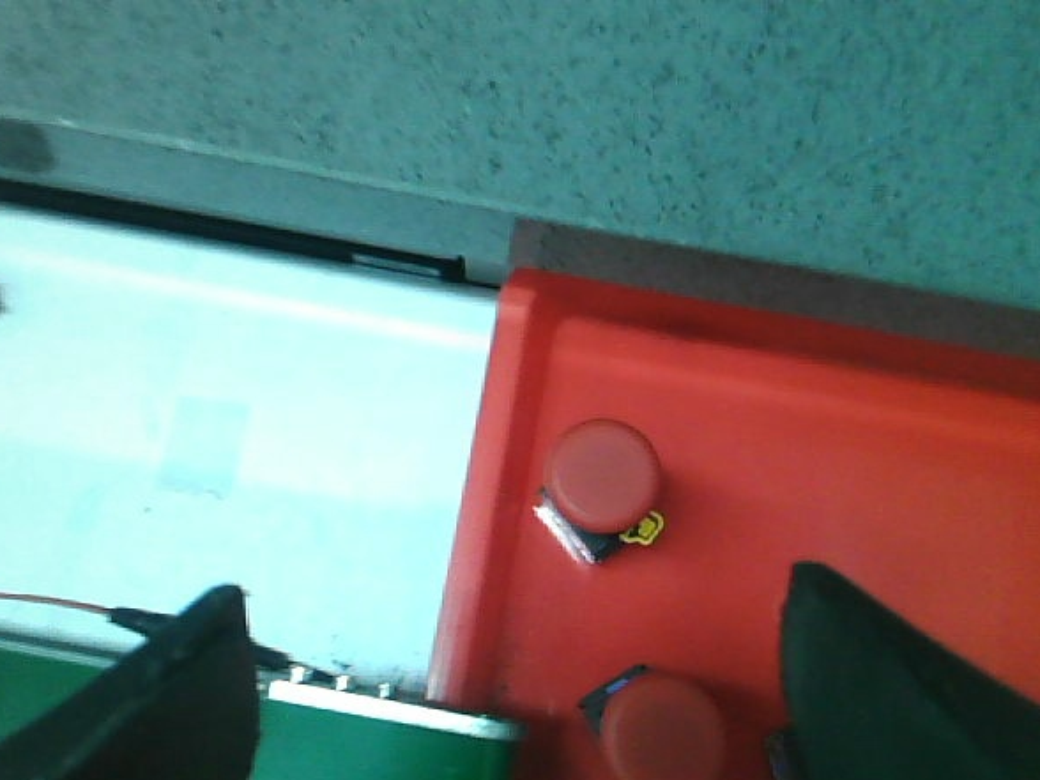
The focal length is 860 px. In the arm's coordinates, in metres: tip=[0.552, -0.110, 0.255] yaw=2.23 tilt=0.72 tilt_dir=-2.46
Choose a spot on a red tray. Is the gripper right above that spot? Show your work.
Red tray: at (910, 464)
Where the gripper would land: (536, 702)
Offset right in the picture ≈ 0.156 m
Offset up in the picture ≈ 0.088 m
Picture right, in the arm's axes = (cos(yaw), sin(yaw)) = (cos(2.23), sin(2.23)) = (-0.612, 0.790)
Picture up, in the arm's axes = (-sin(yaw), cos(yaw)) = (-0.790, -0.612)
Move = offset right × picture right + offset up × picture up = 0.156 × (-0.612, 0.790) + 0.088 × (-0.790, -0.612) = (-0.165, 0.069) m
Target = tip + move = (0.552, -0.110) + (-0.165, 0.069) = (0.387, -0.041) m
Length of the move = √((-0.165)² + 0.069²) = 0.179 m
Lined up (within 0.02 m)? 0.179 ≥ 0.02, so no
